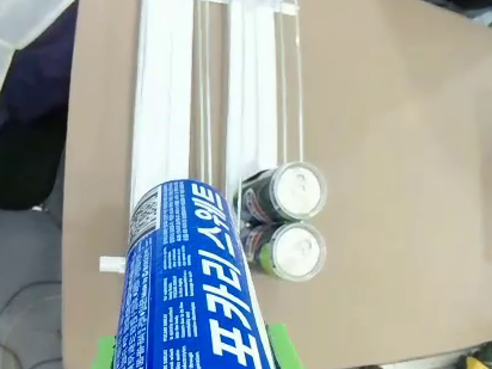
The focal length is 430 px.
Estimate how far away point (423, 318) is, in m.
0.58
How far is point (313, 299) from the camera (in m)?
0.55
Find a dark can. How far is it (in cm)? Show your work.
Position in the image: (288, 192)
Edge pixels: (283, 165), (283, 221)
Apparent size = 221 - 165 = 56 px
Real size ≈ 5.2 cm
Distance = focal length × real size / apparent size = 430 × 5.2 / 56 = 39.9 cm
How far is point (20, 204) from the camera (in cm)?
107.1
